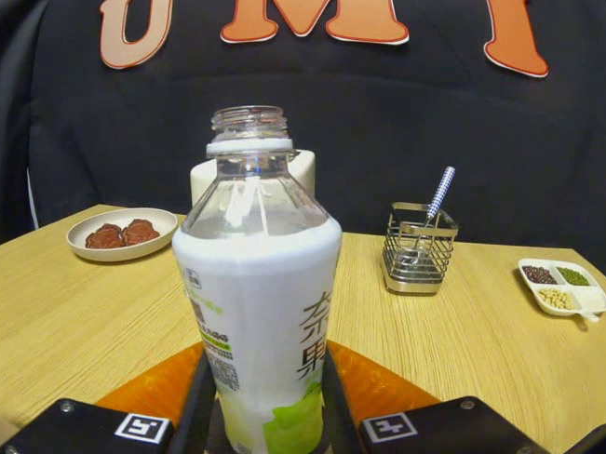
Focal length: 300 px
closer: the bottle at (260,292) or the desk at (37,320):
The bottle.
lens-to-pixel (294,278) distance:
86 millimeters.
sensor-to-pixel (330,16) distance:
415 millimeters.
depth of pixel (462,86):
424 millimeters.
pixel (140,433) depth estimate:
58 millimeters.
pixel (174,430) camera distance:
67 millimeters.
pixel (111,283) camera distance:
325 millimeters.
